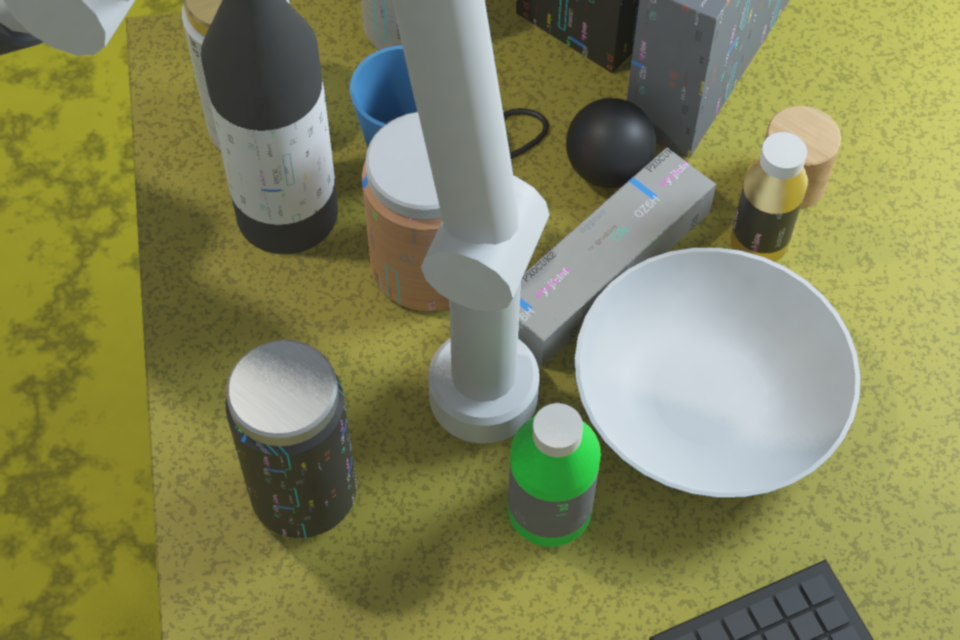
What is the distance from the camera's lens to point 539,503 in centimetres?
103.2

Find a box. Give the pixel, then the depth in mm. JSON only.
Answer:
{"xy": [609, 249], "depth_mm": 1162}

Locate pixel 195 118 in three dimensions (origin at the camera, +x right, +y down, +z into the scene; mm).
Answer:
(-220, -156, 1266)

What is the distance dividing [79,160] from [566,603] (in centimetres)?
124.5

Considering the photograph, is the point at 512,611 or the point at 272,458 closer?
the point at 272,458

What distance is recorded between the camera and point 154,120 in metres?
1.265

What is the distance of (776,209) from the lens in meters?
1.140

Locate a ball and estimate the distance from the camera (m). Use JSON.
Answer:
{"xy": [610, 142], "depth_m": 1.182}

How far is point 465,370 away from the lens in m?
1.073

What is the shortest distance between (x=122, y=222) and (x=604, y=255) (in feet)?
3.438

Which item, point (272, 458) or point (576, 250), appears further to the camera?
point (576, 250)

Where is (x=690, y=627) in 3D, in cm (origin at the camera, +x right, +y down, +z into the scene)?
(13.4, 19.6, 104.6)

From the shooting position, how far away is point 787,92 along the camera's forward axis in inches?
50.48

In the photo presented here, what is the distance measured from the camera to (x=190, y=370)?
1154 mm

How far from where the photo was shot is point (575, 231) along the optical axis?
1169mm

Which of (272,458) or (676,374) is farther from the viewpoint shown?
(676,374)

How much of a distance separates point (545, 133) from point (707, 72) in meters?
0.149

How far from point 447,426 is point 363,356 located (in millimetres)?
86

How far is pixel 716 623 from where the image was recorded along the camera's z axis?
41.11 inches
